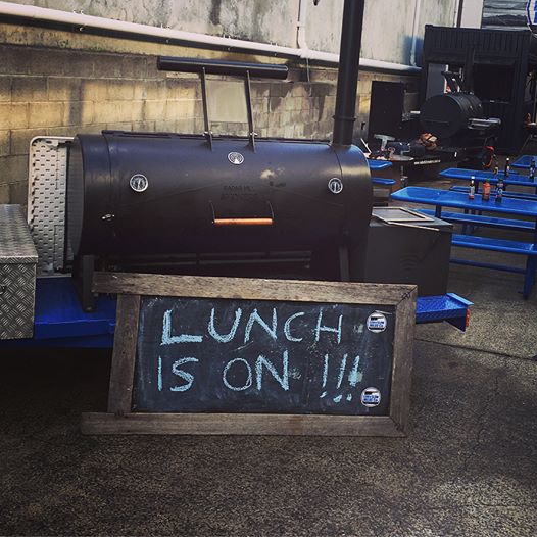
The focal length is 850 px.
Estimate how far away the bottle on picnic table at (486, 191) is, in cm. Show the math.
Endpoints: (486, 180), (485, 201)
Actual size ≈ 21.8 cm
Apparent size = √((486 - 485)² + (201 - 180)²) = 21 px
Distance = focal length × actual size / apparent size = 850 × 21.8 / 21 = 882.4 cm
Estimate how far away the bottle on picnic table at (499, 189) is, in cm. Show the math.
Endpoints: (500, 178), (498, 202)
Actual size ≈ 24.8 cm
Apparent size = √((500 - 498)² + (202 - 178)²) = 24 px
Distance = focal length × actual size / apparent size = 850 × 24.8 / 24 = 878.3 cm
